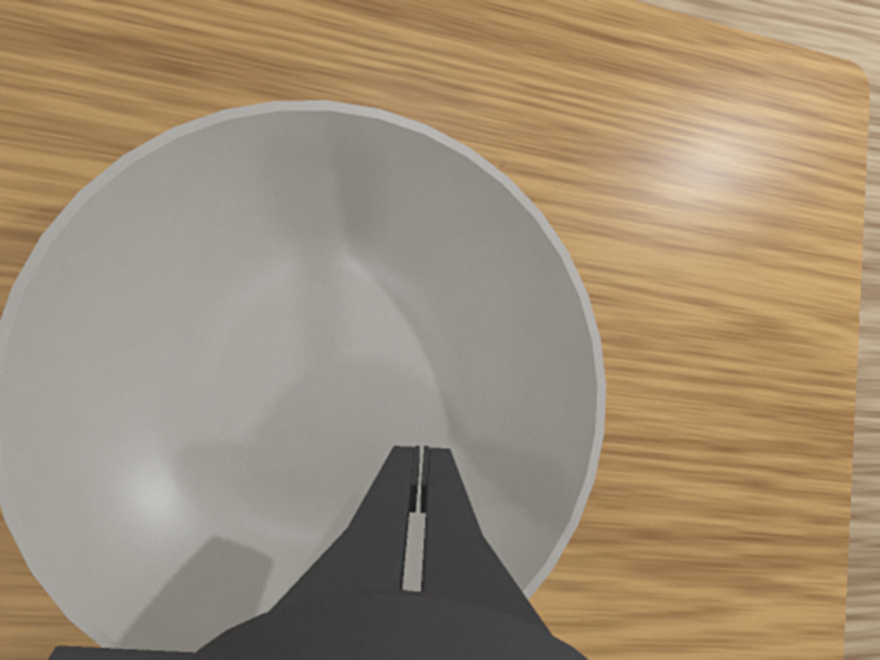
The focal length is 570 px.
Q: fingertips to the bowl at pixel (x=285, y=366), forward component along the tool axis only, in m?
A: 0.042 m forward.
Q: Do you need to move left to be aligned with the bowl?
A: yes
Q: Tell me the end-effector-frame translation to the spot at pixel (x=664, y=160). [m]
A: The move is 0.096 m right, 0.060 m up and 0.121 m forward.
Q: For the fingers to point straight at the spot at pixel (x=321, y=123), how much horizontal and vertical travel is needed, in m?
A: Roughly 0.032 m left and 0.082 m up.
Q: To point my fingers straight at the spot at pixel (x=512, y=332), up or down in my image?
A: Direction: up.
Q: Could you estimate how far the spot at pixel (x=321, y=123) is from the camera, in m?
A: Around 0.171 m.
